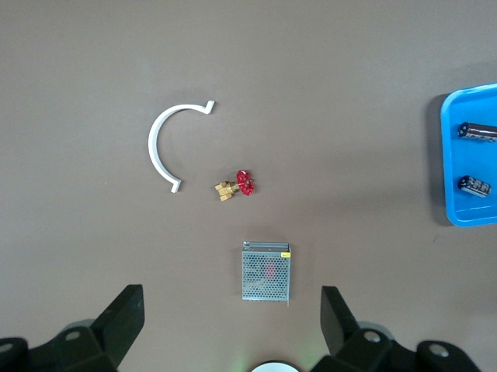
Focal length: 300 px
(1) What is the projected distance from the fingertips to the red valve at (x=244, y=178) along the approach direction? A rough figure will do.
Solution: 42 centimeters.
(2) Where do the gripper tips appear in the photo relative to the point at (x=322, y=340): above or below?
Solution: Above.
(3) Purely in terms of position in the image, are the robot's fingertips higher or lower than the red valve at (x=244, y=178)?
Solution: Lower.
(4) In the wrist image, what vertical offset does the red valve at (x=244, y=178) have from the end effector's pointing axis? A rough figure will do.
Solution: 5 centimeters up.
